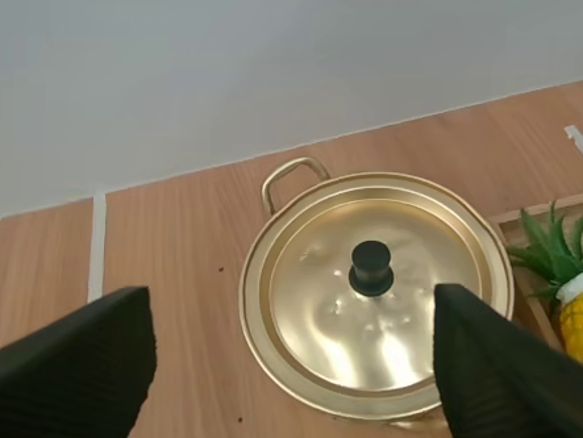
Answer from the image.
Point x=424, y=70 appears at a camera distance of 454 mm.
Measured point to point, point x=446, y=276 and point x=424, y=70 are 226 mm apart.
Between point x=83, y=228 and point x=452, y=388, the one that lies farther from the camera is point x=83, y=228.
Between point x=391, y=305 and point x=241, y=40, the one closer to the camera is point x=391, y=305.
From the viewpoint of this photo, point x=446, y=276 is 310 mm away.
The depth of point x=370, y=142 is 480 mm.
The direct distance between point x=83, y=228 and point x=241, y=40 works out to 211 mm.
The direct distance between point x=370, y=142 and point x=452, y=388 works out to 392 mm.
